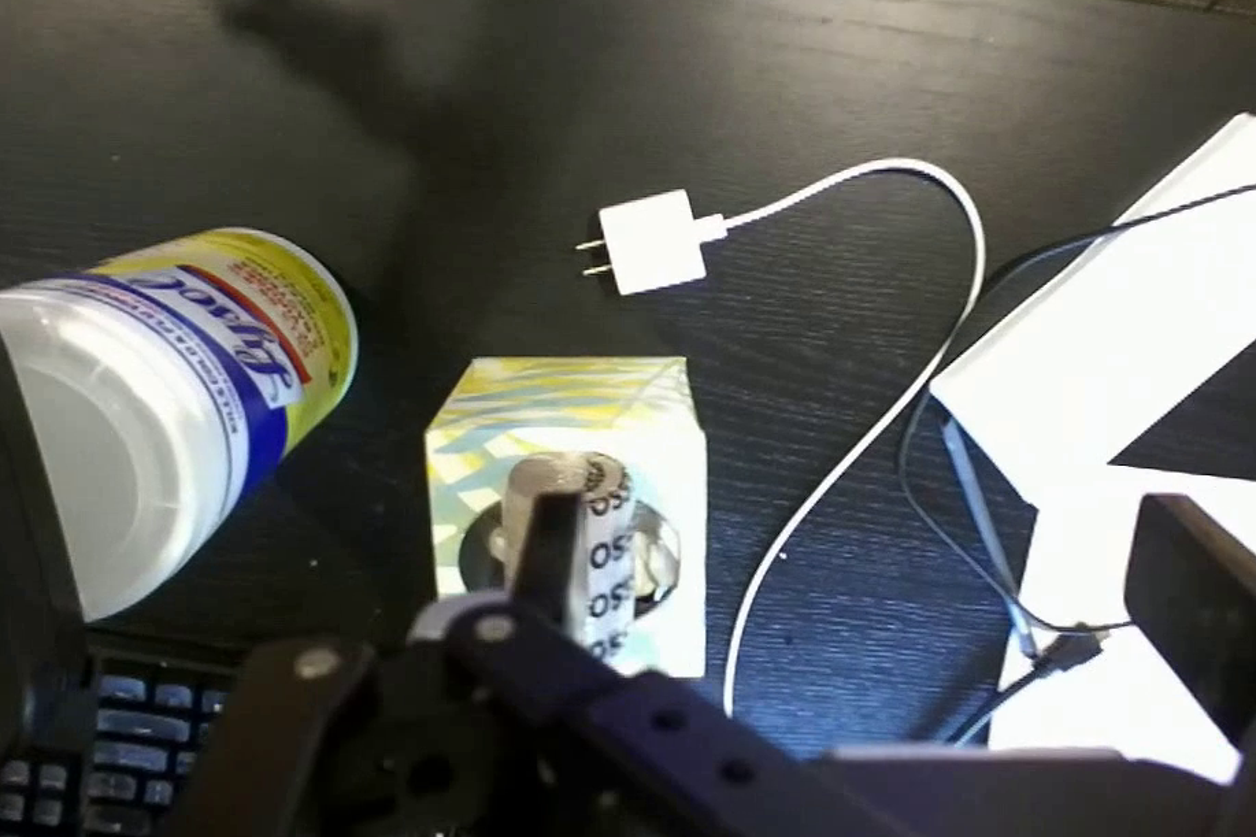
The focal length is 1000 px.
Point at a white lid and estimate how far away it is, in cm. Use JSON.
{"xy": [136, 456], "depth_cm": 32.3}
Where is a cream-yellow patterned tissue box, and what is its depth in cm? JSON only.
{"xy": [532, 406], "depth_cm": 43.1}
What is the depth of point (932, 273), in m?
0.518
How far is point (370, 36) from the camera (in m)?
0.473
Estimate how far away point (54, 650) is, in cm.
32.0
